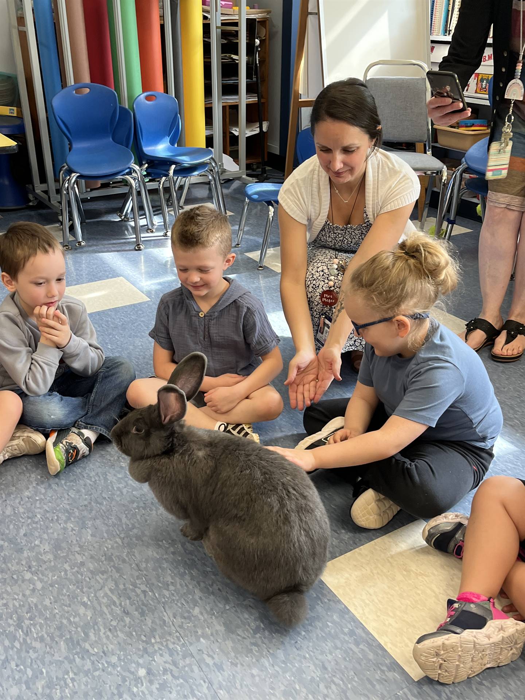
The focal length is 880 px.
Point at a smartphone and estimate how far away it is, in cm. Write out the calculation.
Location: (446, 87)
Edge pixels: (427, 70), (467, 107)
Span in pixels = sqrt((467 - 427)^2 + (107 - 70)^2) = 54 px
Actual span: about 14.0 cm
Distance = focal length * actual span / span in pixels = 880 * 14.0 / 54 = 228.1 cm
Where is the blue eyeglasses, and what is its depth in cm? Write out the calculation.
Location: (389, 318)
Edge pixels: (353, 327), (428, 314)
Span in pixels = sqrt((428 - 353)^2 + (327 - 314)^2) = 76 px
Actual span: about 14.1 cm
Distance = focal length * actual span / span in pixels = 880 * 14.1 / 76 = 163.3 cm
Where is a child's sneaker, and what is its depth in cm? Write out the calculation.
Location: (66, 448)
Edge pixels: (47, 462), (84, 435)
Span in pixels = sqrt((84 - 47)^2 + (462 - 435)^2) = 46 px
Actual span: about 9.9 cm
Distance = focal length * actual span / span in pixels = 880 * 9.9 / 46 = 189.4 cm
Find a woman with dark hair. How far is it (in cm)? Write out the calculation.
Location: (337, 232)
Edge pixels: (301, 408), (362, 83)
Span in pixels = sqrt((362 - 301)^2 + (408 - 83)^2) = 331 px
Actual span: about 79.7 cm
Distance = focal length * actual span / span in pixels = 880 * 79.7 / 331 = 211.9 cm
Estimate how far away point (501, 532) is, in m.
1.56
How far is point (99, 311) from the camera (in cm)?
262.9
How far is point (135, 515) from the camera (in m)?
1.78
